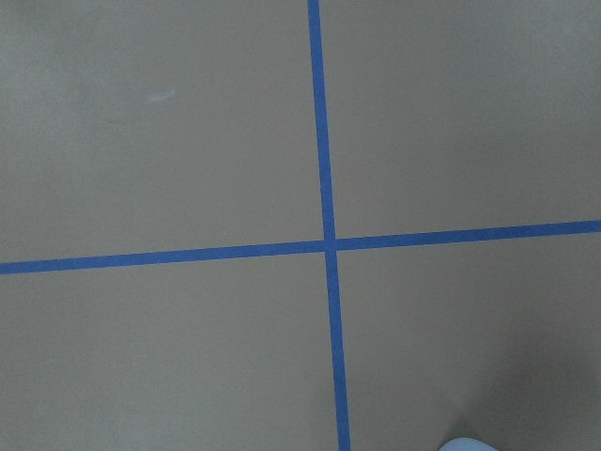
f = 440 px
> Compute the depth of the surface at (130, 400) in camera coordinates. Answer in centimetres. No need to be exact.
38 cm
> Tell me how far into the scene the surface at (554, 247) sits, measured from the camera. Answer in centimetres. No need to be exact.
37 cm
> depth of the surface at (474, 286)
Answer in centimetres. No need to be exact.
37 cm
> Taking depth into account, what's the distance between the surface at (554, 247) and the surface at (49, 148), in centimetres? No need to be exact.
45 cm
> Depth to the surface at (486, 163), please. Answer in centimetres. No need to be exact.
38 cm
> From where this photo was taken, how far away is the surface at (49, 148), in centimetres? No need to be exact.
39 cm
